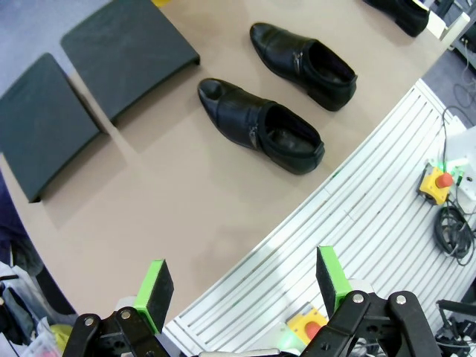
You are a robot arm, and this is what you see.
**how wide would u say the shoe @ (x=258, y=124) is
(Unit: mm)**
That'd be about 92mm.

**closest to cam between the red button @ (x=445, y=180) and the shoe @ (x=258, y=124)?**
The shoe is closer.

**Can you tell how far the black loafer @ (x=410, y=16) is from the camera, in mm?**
Depth: 521mm.

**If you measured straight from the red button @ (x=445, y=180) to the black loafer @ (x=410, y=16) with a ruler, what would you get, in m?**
Around 0.45m.

